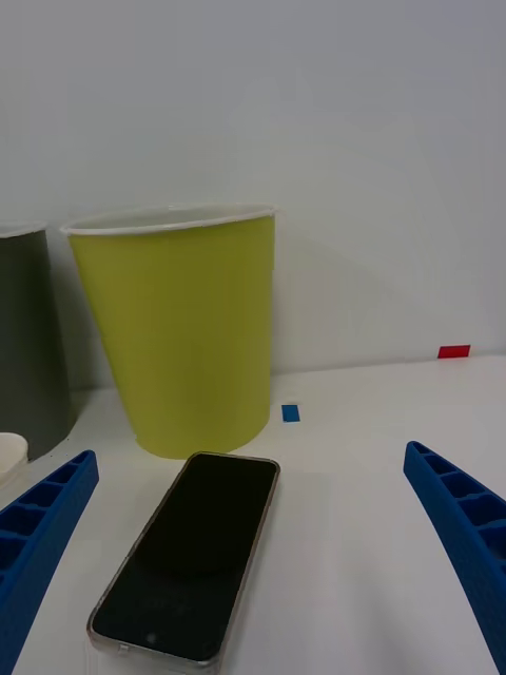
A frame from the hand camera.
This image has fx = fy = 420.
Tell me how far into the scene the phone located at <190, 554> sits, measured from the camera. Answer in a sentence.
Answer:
The phone located at <190, 554> lies at roughly 262 mm from the camera.
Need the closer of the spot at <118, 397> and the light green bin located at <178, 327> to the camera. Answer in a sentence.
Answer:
Measured from the camera, the closer of the spot at <118, 397> and the light green bin located at <178, 327> is the light green bin located at <178, 327>.
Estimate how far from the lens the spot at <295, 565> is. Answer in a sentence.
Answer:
The spot at <295, 565> has a depth from the camera of 293 mm.
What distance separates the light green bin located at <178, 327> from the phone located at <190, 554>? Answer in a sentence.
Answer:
The distance of the light green bin located at <178, 327> from the phone located at <190, 554> is about 174 mm.
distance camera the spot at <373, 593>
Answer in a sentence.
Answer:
The estimated depth of the spot at <373, 593> from the camera is 269 mm.
